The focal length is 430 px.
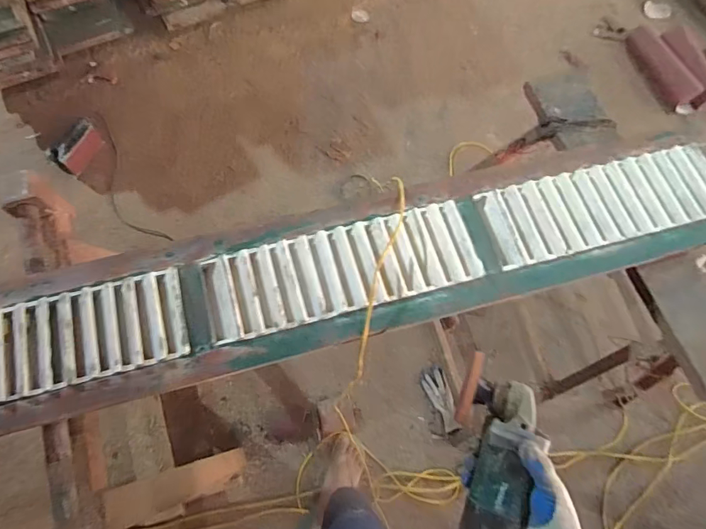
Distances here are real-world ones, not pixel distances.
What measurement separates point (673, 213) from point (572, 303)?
0.721 meters

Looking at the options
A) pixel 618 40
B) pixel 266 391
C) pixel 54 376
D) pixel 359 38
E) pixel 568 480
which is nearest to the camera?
pixel 54 376

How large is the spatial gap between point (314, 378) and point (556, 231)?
88.5cm

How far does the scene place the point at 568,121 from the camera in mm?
1121

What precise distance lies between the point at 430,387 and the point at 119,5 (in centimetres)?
206.5

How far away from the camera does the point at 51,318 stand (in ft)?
2.440

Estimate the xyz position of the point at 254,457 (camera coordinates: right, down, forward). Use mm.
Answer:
(-333, 644, 1413)

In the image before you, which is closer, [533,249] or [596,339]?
[533,249]

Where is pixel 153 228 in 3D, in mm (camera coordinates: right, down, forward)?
(-778, -138, 1600)

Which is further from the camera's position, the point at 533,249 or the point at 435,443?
the point at 435,443

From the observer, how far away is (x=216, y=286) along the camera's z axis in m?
0.829

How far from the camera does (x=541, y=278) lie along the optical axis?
0.927 m

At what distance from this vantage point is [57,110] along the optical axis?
174.5 cm

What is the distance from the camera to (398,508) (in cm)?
144.9

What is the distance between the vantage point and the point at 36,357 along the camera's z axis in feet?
2.390

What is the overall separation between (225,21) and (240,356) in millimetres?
1806

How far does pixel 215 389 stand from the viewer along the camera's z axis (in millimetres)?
1422

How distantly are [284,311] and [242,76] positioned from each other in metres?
1.554

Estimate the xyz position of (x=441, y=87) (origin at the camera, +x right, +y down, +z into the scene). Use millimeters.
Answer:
(372, -776, 1969)

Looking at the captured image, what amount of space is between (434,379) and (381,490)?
1.335 feet

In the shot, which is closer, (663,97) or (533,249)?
(533,249)

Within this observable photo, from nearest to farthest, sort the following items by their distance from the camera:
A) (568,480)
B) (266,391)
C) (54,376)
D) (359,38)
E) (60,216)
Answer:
(54,376) → (60,216) → (266,391) → (568,480) → (359,38)

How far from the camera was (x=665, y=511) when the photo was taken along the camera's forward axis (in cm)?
161.4
